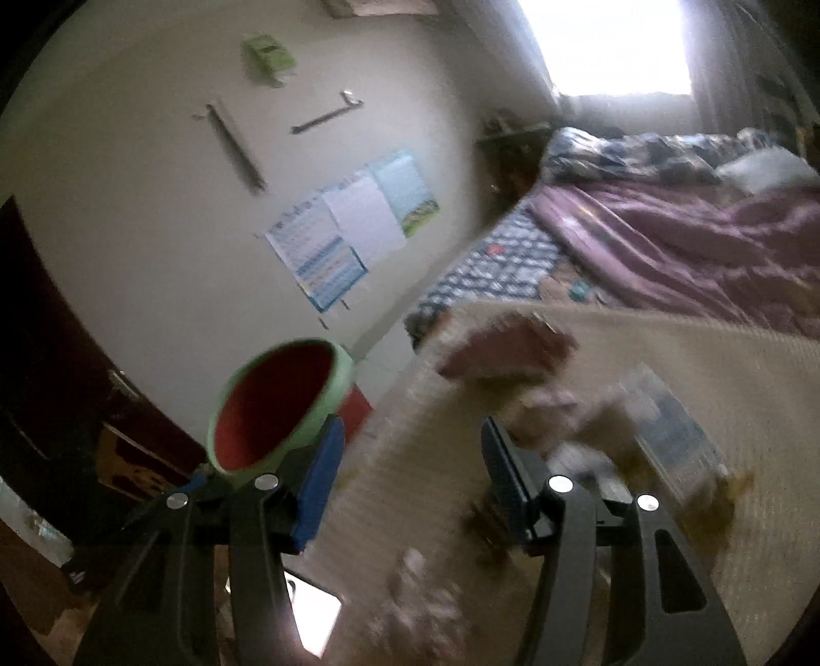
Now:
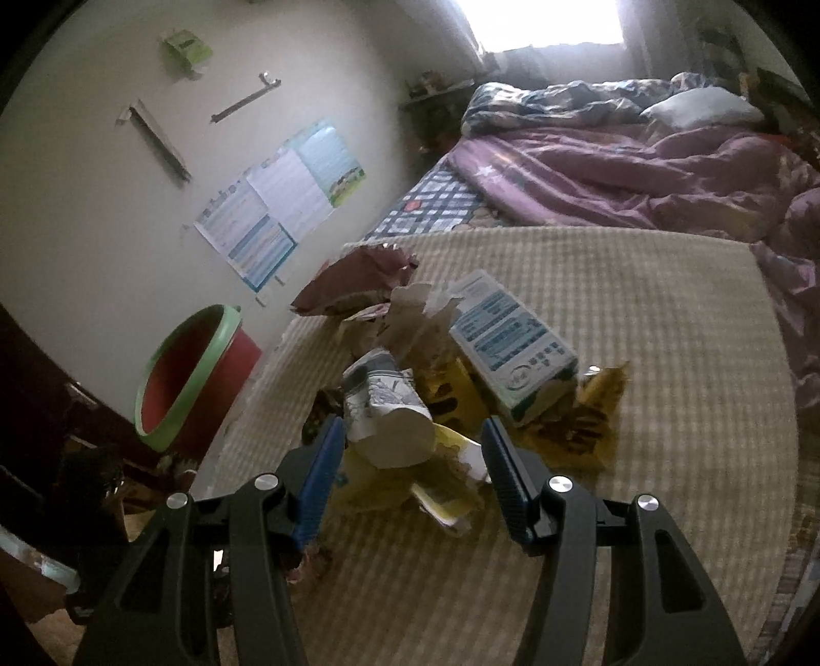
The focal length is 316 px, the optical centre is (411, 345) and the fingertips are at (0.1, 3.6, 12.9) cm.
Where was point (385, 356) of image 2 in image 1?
[606, 464]
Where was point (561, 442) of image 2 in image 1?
[704, 524]
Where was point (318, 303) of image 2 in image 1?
[469, 370]
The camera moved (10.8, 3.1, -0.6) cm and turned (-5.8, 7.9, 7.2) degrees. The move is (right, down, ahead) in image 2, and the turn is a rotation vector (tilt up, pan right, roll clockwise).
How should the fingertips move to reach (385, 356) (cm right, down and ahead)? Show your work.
In image 1: (606, 464)
Lens distortion: too large to triangulate
Estimated depth ≈ 16.9 cm
Right of the camera = (x − centre x) × depth ÷ focal length = (385 − 411) × 16.9 ÷ 316 = -1.4 cm
Down from the camera = (y − centre y) × depth ÷ focal length = (356 − 345) × 16.9 ÷ 316 = 0.6 cm
From the fingertips = (right, down, depth) − fingertips = (-1.4, 0.6, 16.9) − (0.1, 3.6, 12.9) = (-1.5, -3.0, 4.0) cm
Is that point where the fingertips would close? no
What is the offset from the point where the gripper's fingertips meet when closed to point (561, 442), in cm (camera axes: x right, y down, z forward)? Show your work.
In image 1: (704, 524)
Lens distortion: too large to triangulate
Estimated depth ≈ 14.9 cm
Right of the camera ≈ 8.0 cm
Down from the camera ≈ 5.2 cm
From the fingertips = (right, down, depth) − fingertips = (8.0, 5.2, 14.9) − (0.1, 3.6, 12.9) = (7.9, 1.6, 2.0) cm
Is that point where the fingertips would close? no
